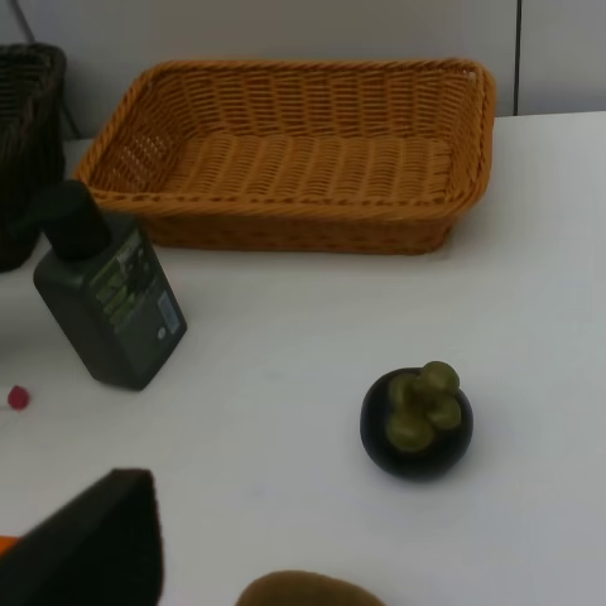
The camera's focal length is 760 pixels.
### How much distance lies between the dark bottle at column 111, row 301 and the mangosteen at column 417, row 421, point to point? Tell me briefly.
Roughly 192 mm in a straight line.

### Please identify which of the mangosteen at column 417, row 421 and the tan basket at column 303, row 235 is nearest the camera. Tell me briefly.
Closer: the mangosteen

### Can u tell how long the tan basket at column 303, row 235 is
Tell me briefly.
Roughly 320 mm.

